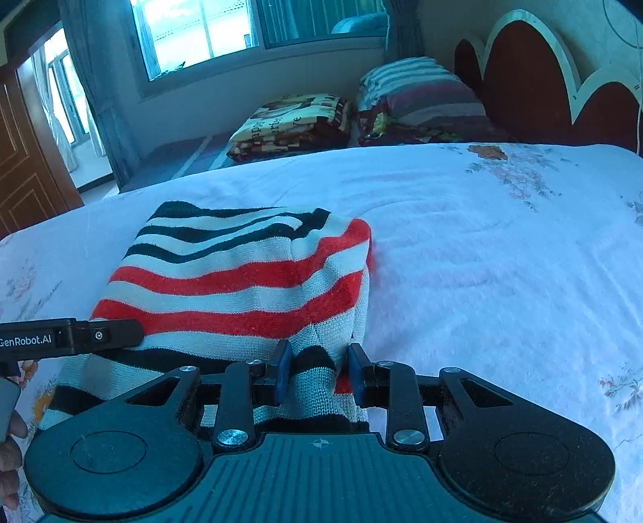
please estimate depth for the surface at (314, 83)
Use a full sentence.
The z-distance from the camera to the surface at (314, 83) is 150.1 centimetres.

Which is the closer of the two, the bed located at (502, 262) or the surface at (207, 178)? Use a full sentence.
In this photo, of the bed located at (502, 262) and the surface at (207, 178), the one closer to the camera is the bed located at (502, 262).

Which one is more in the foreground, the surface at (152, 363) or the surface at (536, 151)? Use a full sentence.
Between the surface at (152, 363) and the surface at (536, 151), the lens is nearest to the surface at (152, 363).

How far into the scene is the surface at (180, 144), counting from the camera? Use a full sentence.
The distance from the camera to the surface at (180, 144) is 162.1 centimetres.

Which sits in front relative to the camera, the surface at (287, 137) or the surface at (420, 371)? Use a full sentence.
Of the surface at (287, 137) and the surface at (420, 371), nearest the camera position is the surface at (420, 371).

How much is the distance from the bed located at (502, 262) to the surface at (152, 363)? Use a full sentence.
Going straight from the bed located at (502, 262) to the surface at (152, 363) covers 26.8 centimetres.

